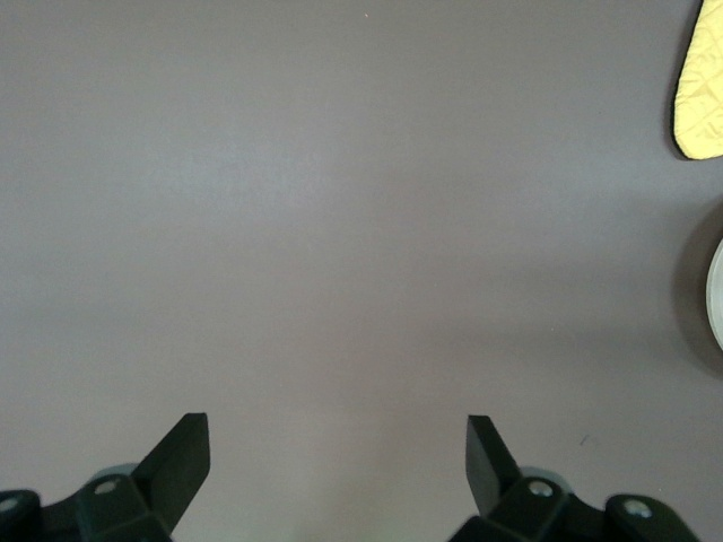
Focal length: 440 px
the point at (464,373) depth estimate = 640 mm
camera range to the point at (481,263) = 618 mm
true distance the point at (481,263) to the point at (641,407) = 318 mm
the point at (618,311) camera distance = 619 mm
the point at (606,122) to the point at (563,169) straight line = 83 mm
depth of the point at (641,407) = 635 mm
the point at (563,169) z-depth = 598 mm
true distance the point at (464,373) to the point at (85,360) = 575 mm
